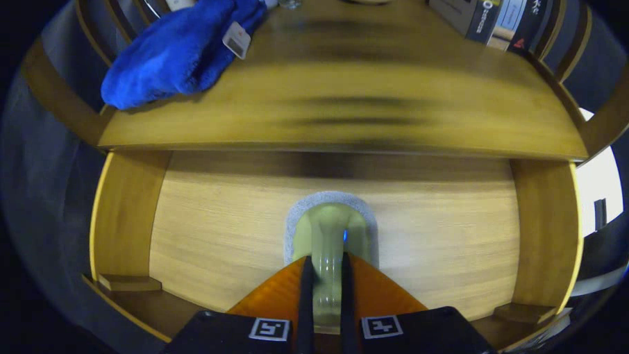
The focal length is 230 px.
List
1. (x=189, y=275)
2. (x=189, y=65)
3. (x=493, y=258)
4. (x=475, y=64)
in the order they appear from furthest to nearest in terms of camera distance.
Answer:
(x=189, y=275) → (x=493, y=258) → (x=475, y=64) → (x=189, y=65)

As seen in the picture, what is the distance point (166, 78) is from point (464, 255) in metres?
0.355

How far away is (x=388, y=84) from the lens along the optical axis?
0.157m

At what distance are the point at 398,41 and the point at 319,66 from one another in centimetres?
9.8

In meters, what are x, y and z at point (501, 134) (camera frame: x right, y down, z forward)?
(0.144, -0.037, 0.128)

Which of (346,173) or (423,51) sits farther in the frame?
(346,173)

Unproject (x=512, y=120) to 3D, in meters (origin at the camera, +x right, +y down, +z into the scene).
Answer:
(0.167, -0.054, 0.131)

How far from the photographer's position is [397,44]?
18.0 centimetres

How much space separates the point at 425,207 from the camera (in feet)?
0.768

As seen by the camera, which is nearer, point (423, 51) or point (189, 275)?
point (423, 51)

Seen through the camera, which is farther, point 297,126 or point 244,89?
point 244,89

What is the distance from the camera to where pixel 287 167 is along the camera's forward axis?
27.5cm

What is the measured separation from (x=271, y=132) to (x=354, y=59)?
109mm

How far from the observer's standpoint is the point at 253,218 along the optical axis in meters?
0.253

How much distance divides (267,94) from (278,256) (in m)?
0.185

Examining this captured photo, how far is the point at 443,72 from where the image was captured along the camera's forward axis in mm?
158

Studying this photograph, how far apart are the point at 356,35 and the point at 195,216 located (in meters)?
0.312

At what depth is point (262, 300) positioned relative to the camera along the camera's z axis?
8.8cm

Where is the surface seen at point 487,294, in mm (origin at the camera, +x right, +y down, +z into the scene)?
(201, 165, 173)

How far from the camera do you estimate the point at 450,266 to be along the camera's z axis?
0.200m

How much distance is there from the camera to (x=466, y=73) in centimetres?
15.6

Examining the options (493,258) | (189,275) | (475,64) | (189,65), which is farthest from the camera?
(189,275)

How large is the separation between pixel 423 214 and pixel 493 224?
10.2cm
